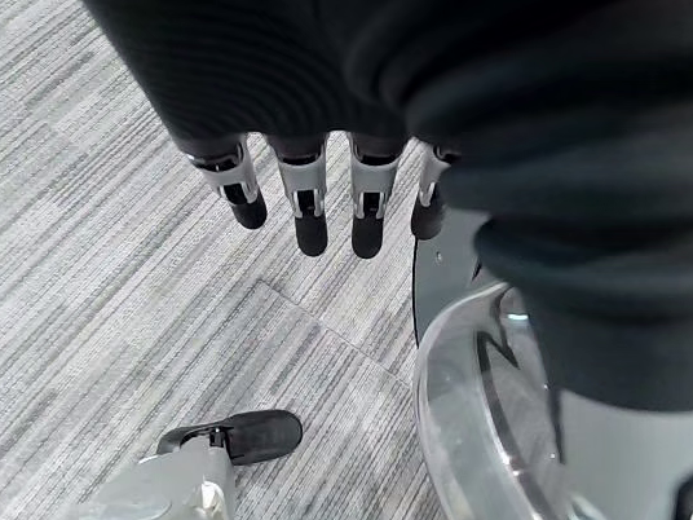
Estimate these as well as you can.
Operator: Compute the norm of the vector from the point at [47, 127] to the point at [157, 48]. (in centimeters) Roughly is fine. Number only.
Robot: 65
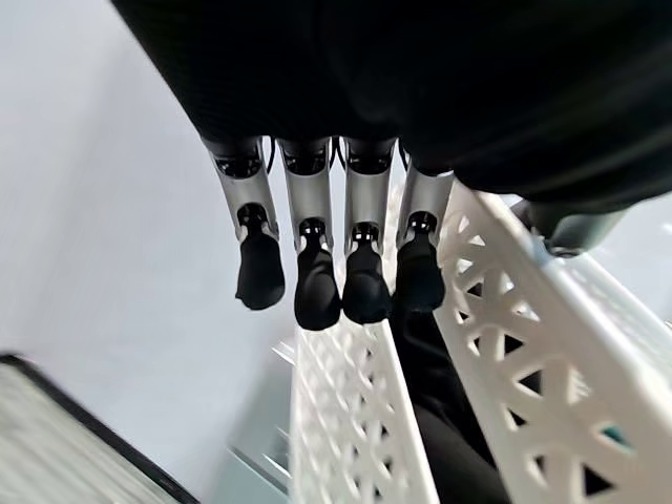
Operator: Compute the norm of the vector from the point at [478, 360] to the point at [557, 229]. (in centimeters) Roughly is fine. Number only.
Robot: 7
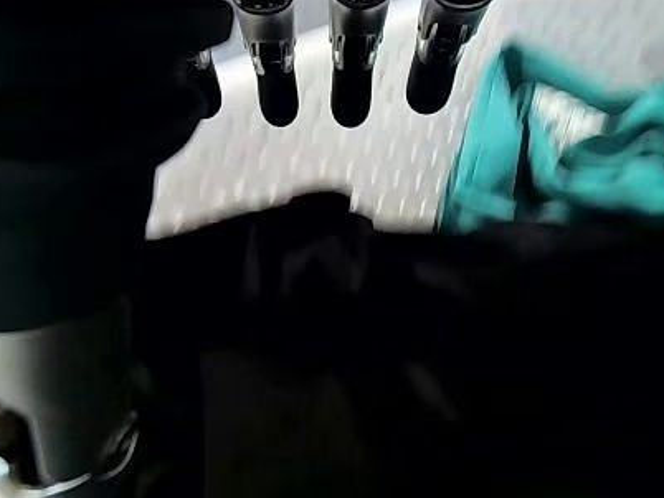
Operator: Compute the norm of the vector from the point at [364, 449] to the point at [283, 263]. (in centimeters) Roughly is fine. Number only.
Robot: 6
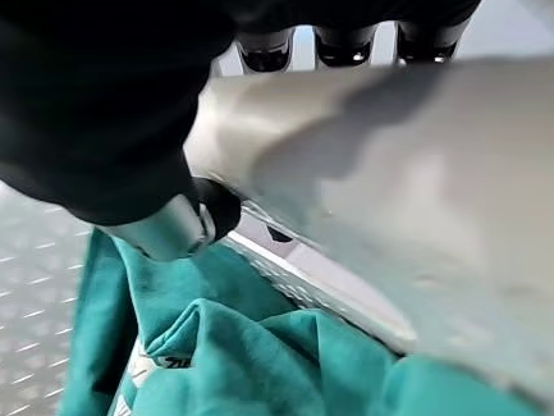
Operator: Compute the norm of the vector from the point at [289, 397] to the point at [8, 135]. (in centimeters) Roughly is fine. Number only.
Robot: 9
